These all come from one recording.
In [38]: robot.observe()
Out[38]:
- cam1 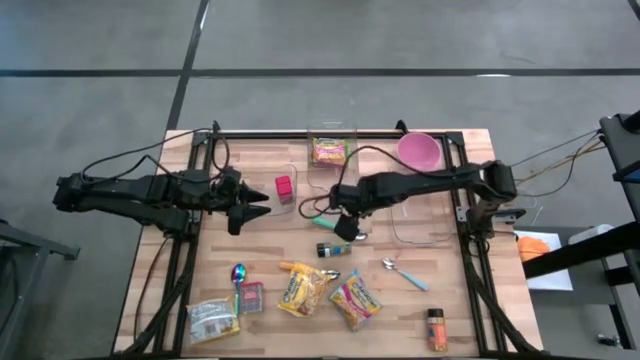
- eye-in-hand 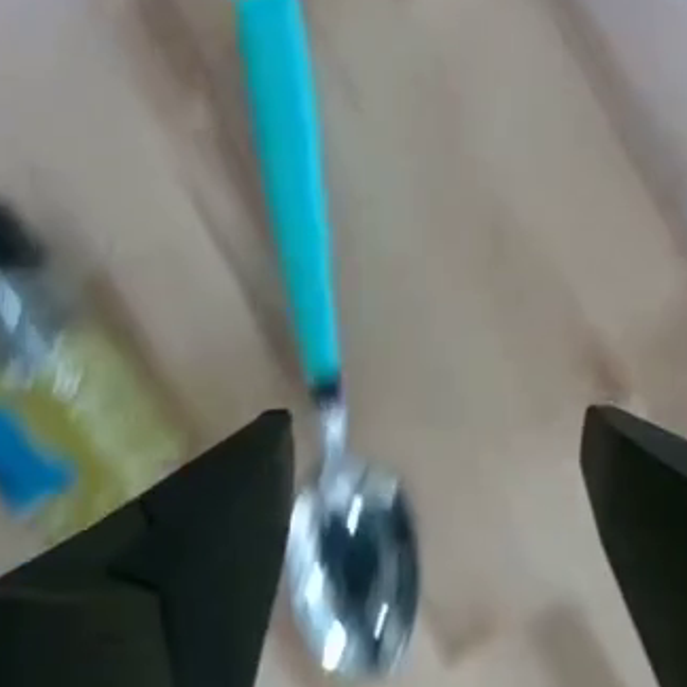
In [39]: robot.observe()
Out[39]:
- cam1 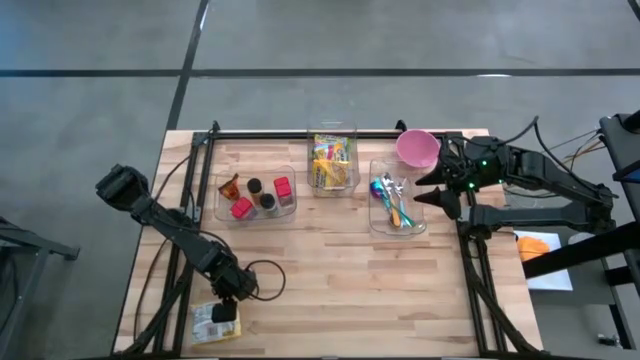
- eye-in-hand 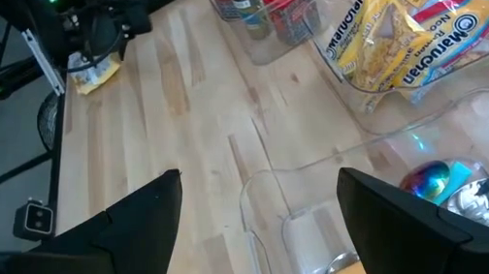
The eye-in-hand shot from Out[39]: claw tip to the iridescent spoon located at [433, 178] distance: 11.6 inches.
